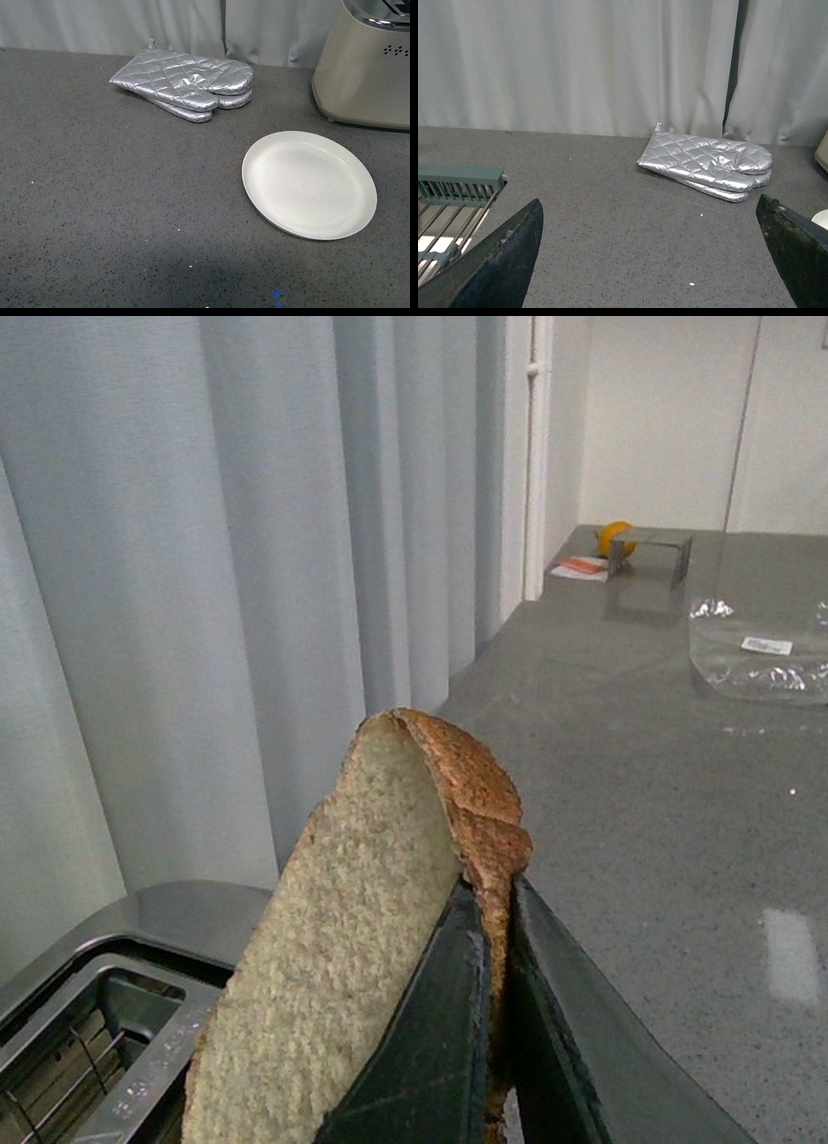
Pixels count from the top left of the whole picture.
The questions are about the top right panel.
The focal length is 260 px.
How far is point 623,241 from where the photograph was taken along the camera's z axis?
0.394 meters

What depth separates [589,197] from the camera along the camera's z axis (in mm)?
473

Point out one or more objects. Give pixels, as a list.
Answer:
- green wire rack (453, 198)

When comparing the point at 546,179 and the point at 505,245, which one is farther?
the point at 546,179

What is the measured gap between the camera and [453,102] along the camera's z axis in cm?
62.8

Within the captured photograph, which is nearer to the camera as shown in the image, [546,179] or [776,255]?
[776,255]

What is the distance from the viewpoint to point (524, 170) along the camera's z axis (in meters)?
0.534

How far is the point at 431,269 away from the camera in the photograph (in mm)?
377

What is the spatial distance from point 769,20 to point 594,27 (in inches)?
13.51

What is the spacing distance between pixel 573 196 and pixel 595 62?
11.63 inches

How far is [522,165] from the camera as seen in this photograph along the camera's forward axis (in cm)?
54.7

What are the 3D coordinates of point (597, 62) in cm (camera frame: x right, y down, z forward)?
(-5.5, -21.0, 55.9)

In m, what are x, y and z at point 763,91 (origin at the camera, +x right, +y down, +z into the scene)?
(0.321, -0.152, 0.579)

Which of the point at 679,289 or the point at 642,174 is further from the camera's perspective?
the point at 642,174

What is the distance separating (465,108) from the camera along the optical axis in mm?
636

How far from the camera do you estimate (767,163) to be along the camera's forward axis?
50.8cm

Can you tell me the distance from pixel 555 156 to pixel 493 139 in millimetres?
184

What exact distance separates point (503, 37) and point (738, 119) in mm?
559
